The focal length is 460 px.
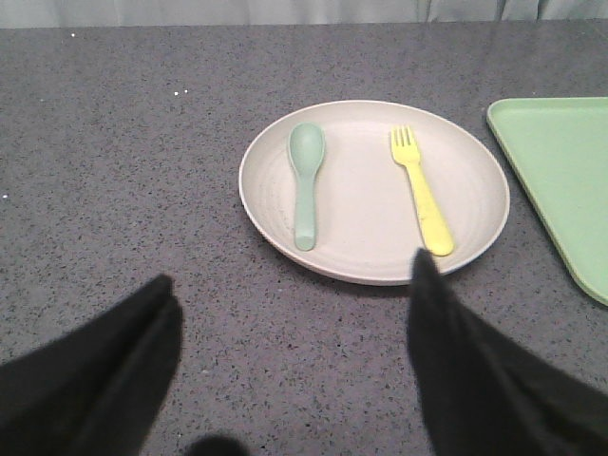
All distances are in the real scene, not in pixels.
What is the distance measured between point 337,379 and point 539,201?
0.766ft

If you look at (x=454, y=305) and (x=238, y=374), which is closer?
(x=454, y=305)

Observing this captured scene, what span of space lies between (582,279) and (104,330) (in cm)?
34.9

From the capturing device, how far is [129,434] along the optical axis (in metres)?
0.088

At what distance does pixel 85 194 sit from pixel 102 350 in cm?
37.9

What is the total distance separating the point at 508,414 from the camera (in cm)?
7.2

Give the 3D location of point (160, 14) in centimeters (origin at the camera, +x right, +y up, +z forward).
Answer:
(-20.3, 26.9, 65.8)

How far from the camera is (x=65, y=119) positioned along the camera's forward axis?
50.3 cm

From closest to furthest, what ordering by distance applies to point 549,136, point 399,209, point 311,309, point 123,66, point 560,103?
point 311,309 → point 399,209 → point 549,136 → point 560,103 → point 123,66

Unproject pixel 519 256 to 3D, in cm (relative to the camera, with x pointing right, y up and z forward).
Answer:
(17.0, -4.0, 37.2)

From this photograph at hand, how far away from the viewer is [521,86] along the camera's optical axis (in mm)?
554

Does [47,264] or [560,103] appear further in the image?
[560,103]

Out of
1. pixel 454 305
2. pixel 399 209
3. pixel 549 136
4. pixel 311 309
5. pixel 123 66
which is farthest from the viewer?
pixel 123 66

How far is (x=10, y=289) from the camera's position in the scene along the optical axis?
0.347 metres

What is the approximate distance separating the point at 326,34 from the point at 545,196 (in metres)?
0.379

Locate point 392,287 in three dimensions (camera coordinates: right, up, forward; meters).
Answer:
(0.066, -0.061, 0.352)

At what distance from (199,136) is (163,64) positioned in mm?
166

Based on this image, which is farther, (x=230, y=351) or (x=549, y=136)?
(x=549, y=136)

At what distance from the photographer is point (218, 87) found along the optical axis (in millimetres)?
552

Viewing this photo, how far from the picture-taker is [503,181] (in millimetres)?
391

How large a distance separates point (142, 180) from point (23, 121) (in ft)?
0.577

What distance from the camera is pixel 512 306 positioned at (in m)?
0.339

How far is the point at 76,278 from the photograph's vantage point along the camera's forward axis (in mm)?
353
